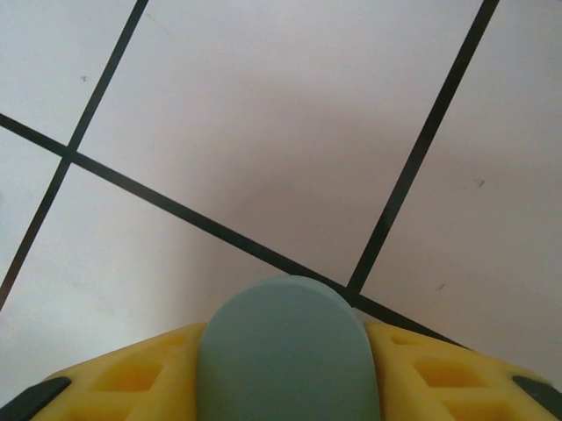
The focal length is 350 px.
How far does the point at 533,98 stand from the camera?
0.092 meters

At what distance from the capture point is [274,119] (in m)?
0.103

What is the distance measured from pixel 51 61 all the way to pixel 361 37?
0.335ft

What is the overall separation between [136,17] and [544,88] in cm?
12.3

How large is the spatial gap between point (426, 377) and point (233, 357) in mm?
40

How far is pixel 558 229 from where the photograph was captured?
8.9 centimetres

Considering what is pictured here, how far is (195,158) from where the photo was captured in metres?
0.106

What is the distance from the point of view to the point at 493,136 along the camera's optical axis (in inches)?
3.67

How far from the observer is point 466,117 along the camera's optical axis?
0.310 ft

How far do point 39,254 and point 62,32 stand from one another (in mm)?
75

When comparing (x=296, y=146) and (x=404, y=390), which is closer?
(x=404, y=390)

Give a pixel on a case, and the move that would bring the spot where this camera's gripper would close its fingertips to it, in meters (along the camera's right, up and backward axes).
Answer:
(290, 347), offset (0.000, 0.007, 0.022)

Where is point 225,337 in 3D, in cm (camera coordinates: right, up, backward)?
(-1.2, -2.6, -7.3)

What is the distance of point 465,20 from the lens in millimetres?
96

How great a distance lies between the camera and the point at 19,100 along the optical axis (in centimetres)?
11.7

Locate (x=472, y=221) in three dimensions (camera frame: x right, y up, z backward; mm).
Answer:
(52, -2, -93)

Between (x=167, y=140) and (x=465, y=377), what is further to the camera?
(x=167, y=140)

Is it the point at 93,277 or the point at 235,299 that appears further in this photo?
the point at 93,277
